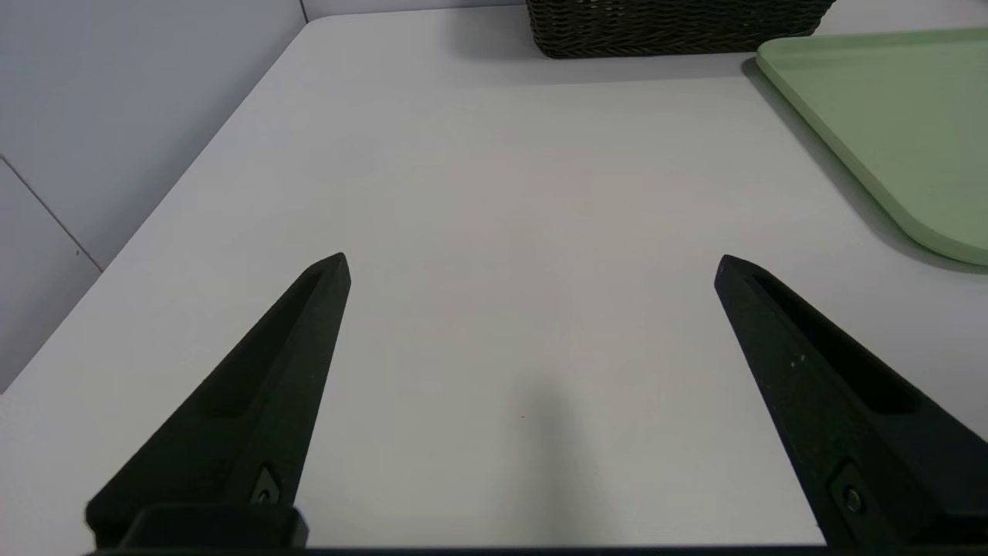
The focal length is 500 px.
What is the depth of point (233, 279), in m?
0.266
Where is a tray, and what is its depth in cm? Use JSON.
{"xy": [886, 91], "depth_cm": 35.6}
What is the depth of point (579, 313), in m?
0.234
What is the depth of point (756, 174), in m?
0.300
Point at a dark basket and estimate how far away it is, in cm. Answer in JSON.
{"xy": [581, 28], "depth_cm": 41.2}
